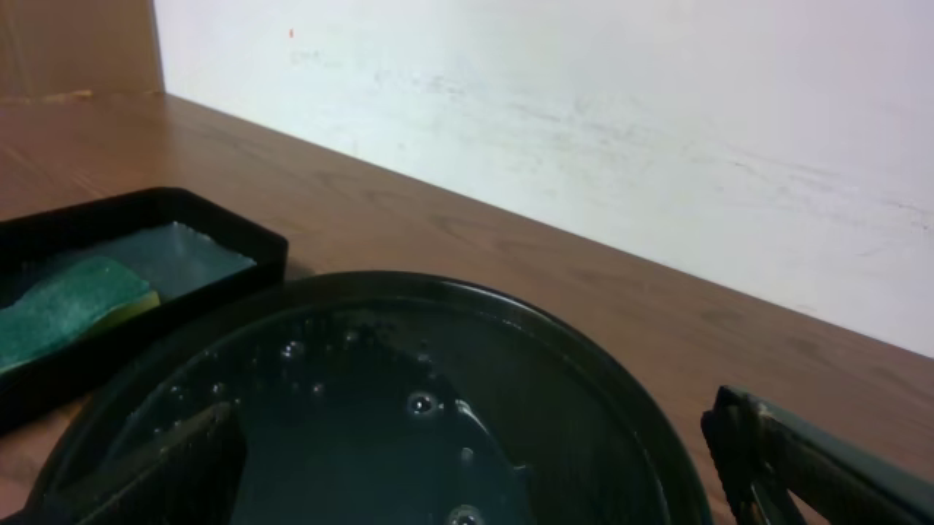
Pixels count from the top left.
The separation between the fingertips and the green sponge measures 35cm.
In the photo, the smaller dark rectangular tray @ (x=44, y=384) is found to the left of the gripper.
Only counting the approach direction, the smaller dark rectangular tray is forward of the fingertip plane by 14cm.
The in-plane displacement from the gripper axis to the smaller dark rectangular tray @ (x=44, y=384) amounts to 24cm left and 10cm down.
